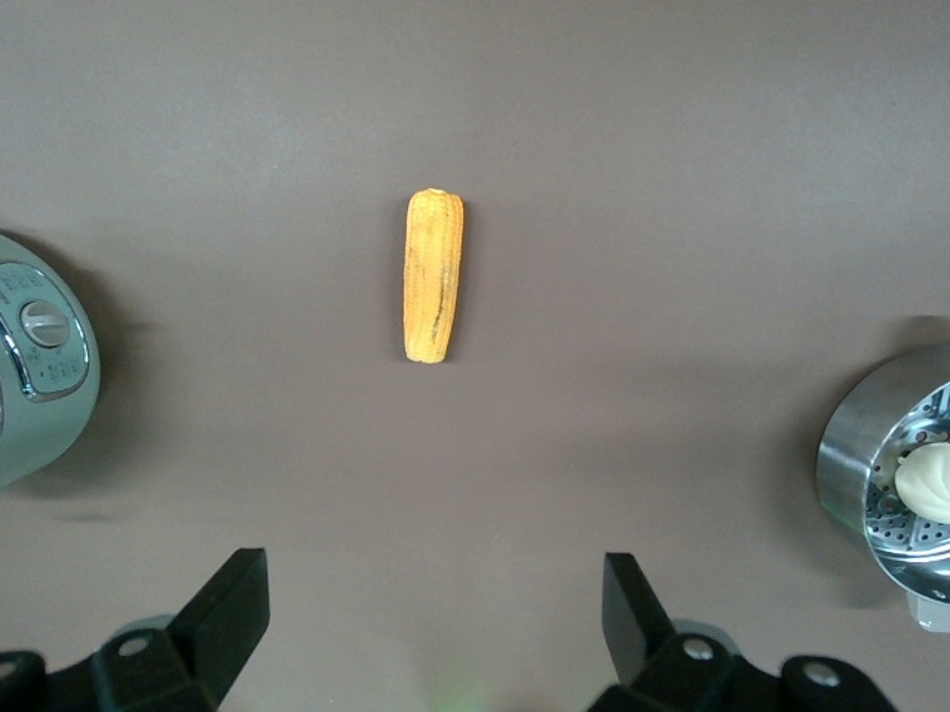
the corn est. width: 48 mm
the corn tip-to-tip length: 155 mm
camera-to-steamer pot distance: 580 mm
